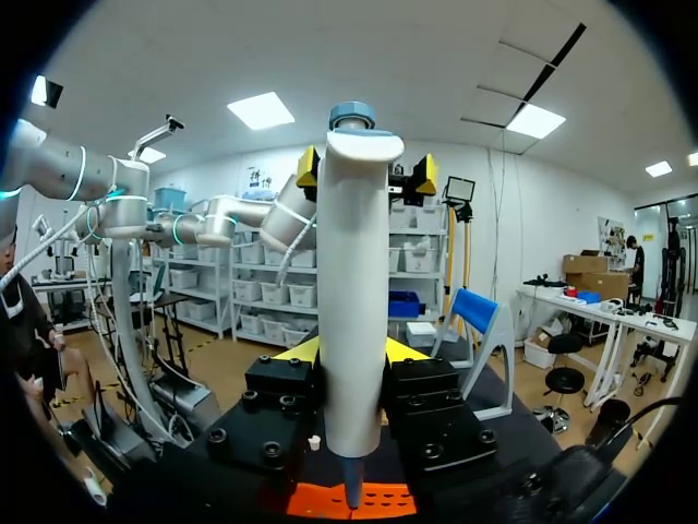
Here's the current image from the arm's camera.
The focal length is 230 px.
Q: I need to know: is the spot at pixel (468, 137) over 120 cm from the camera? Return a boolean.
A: True
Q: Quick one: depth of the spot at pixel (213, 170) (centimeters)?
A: Close to 307.5 cm.
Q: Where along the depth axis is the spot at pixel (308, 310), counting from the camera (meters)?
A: About 2.278 m.
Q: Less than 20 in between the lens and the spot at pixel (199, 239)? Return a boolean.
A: False
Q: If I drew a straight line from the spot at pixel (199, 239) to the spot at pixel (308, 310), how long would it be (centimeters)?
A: Best guess: 170.4 cm.
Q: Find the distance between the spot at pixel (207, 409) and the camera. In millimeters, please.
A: It's about 840 mm away.
